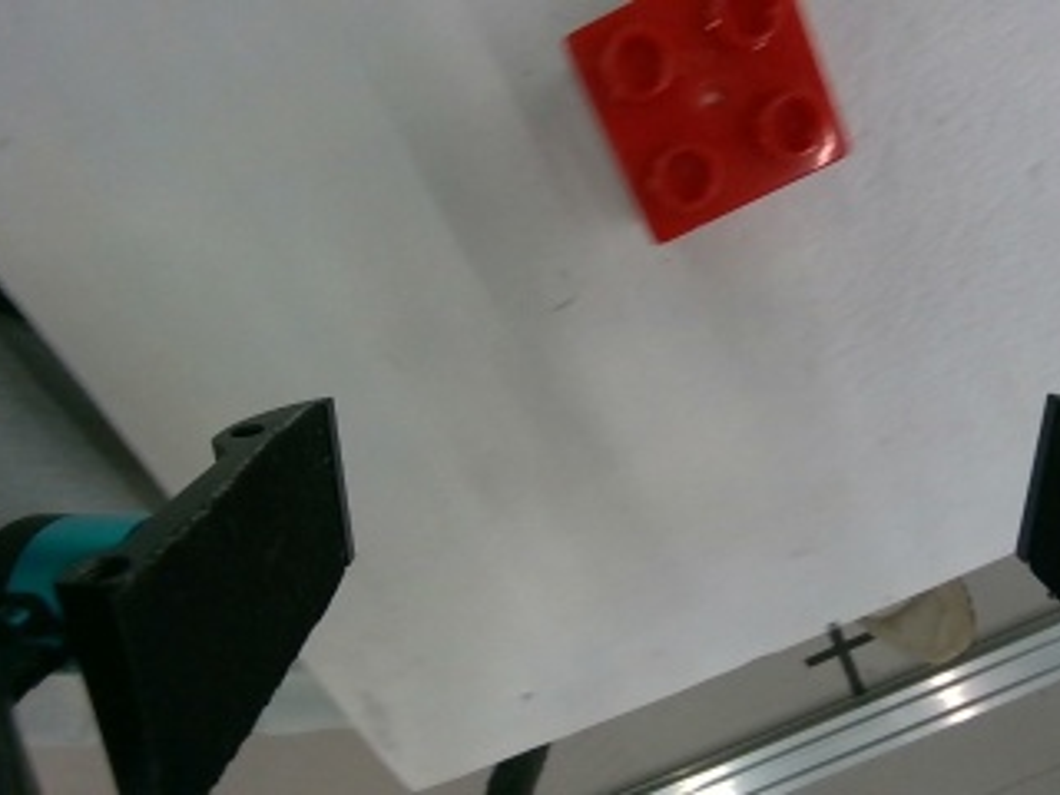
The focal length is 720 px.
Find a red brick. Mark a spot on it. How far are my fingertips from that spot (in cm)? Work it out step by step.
Where the fingertips would meet: pixel (661, 439), depth ≈ 11.2 cm
Red brick: pixel (707, 110), depth ≈ 10.3 cm
Ahead = object depth − fingertip depth = 10.3 − 11.2 = -0.9 cm
Right of the fingertips ≈ 0.6 cm
Down from the fingertips ≈ -4.7 cm
Total distance = √(ahead² + right² + down²) = √((-0.9)² + 0.6² + (-4.7)²) = 4.8 cm
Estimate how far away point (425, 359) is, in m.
0.154
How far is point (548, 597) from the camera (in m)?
0.175
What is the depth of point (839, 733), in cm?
77.9
